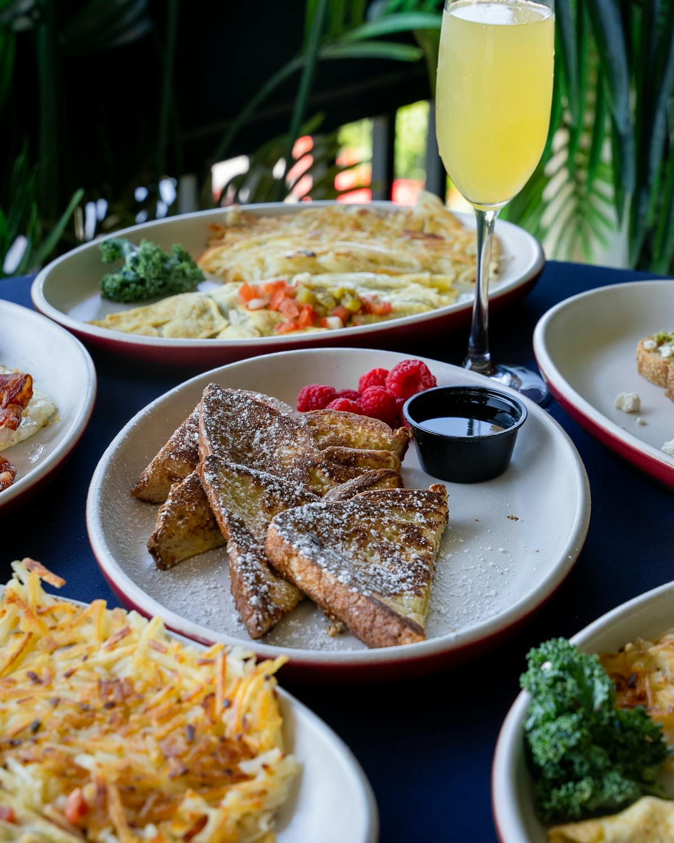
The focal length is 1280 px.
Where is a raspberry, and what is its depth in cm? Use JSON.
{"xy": [409, 379], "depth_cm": 68.9}
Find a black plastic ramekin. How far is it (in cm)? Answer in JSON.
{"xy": [465, 448], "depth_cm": 63.4}
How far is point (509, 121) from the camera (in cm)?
68.5
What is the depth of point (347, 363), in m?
0.726
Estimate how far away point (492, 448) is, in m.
0.635
